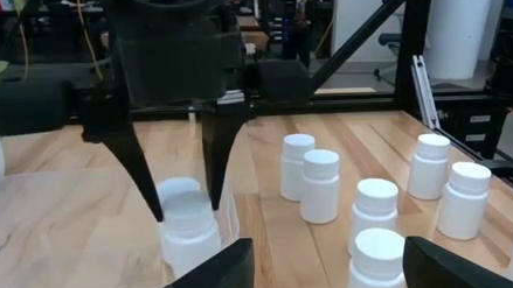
Distance from the claw tips to the bottle seen at (465, 190) is estimated at eleven inches.
